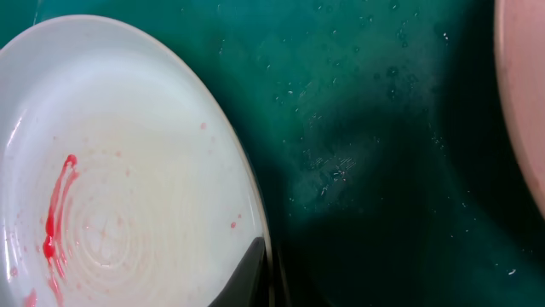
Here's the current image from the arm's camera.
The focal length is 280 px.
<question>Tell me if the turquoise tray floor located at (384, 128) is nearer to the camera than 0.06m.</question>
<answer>no</answer>
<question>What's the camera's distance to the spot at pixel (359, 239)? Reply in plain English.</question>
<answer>Around 0.092m.</answer>
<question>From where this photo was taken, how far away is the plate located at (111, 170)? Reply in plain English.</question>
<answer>Approximately 0.128m.</answer>
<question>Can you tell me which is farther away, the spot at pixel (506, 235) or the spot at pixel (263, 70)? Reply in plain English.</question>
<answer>the spot at pixel (263, 70)</answer>
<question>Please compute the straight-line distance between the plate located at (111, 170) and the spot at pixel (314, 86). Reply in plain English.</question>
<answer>Close to 0.099m.</answer>
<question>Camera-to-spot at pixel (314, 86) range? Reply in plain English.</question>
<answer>I'd say 0.097m.</answer>
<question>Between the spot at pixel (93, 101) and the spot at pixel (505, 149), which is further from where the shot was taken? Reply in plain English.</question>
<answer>That would be the spot at pixel (93, 101).</answer>
